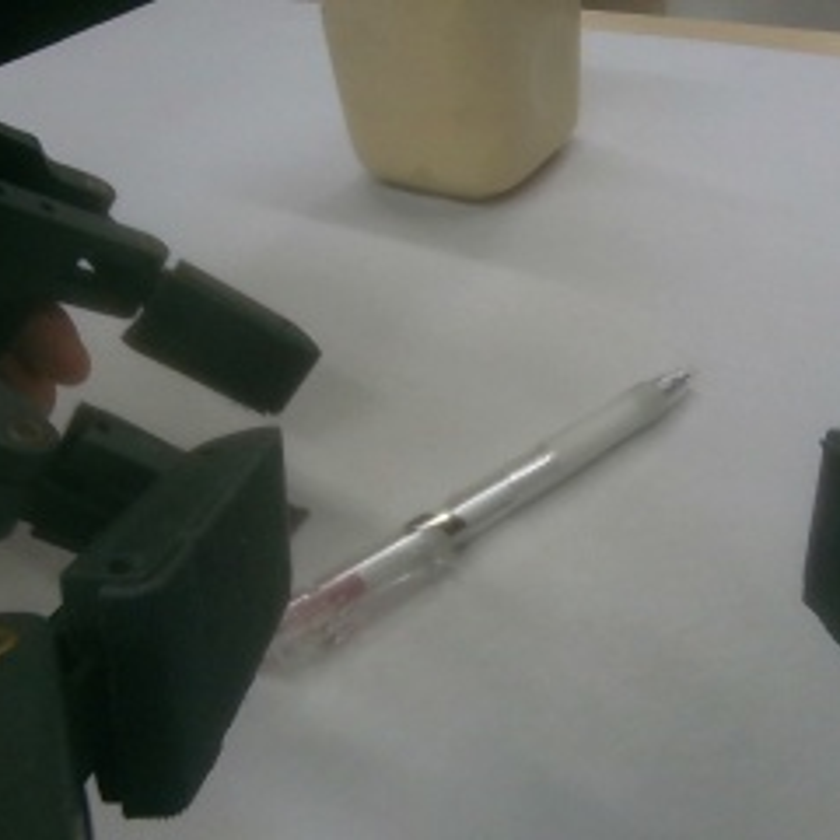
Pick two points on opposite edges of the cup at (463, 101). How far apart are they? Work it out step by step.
Real size ≈ 10.0 cm
Endpoints: (341, 101), (579, 101)
Size in pixels = 579 - 341 = 238 px
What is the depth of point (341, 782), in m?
0.153
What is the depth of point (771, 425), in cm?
21.1
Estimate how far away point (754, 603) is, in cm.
17.2
